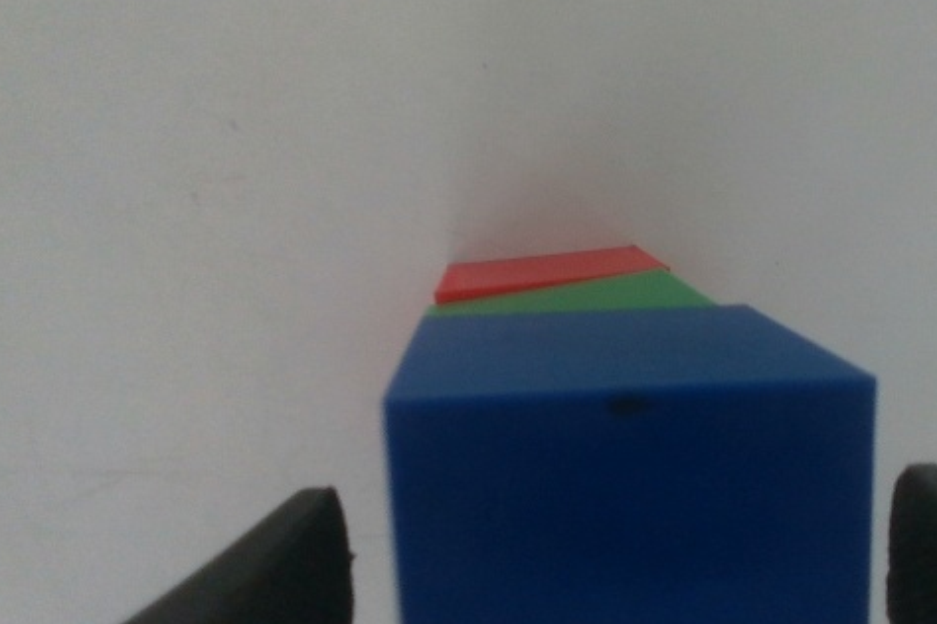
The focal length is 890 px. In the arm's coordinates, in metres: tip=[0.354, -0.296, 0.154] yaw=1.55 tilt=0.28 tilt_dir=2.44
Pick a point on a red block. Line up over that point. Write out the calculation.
Red block: pixel (475, 279)
Where the gripper would land: (627, 545)
Gap right in the picture ≈ -0.016 m
Gap up in the picture ≈ 0.026 m
Picture right, in the arm's axes = (cos(yaw), sin(yaw)) = (cos(1.55), sin(1.55)) = (0.021, 1.000)
Picture up, in the arm's axes = (-sin(yaw), cos(yaw)) = (-1.000, 0.021)
Move = gap right × picture right + gap up × picture up = -0.016 × (0.021, 1.000) + 0.026 × (-1.000, 0.021) = (-0.026, -0.015) m
New position = tip + move = (0.354, -0.296) + (-0.026, -0.015) = (0.328, -0.311) m
Distance to move = √((-0.026)² + (-0.015)²) = 0.030 m
Lined up already (within 0.02 m)? 0.030 ≥ 0.02, so no
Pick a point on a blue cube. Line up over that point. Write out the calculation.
Blue cube: pixel (629, 447)
Where the gripper would land: (627, 545)
Gap right in the picture ≈ 0.001 m
Gap up in the picture ≈ 0.014 m
Picture right, in the arm's axes = (cos(yaw), sin(yaw)) = (cos(1.55), sin(1.55)) = (0.021, 1.000)
Picture up, in the arm's axes = (-sin(yaw), cos(yaw)) = (-1.000, 0.021)
Move = gap right × picture right + gap up × picture up = 0.001 × (0.021, 1.000) + 0.014 × (-1.000, 0.021) = (-0.014, 0.001) m
New position = tip + move = (0.354, -0.296) + (-0.014, 0.001) = (0.340, -0.295) m
Distance to move = √((-0.014)² + 0.001²) = 0.014 m
Lined up already (within 0.02 m)? 0.014 < 0.02, so yes
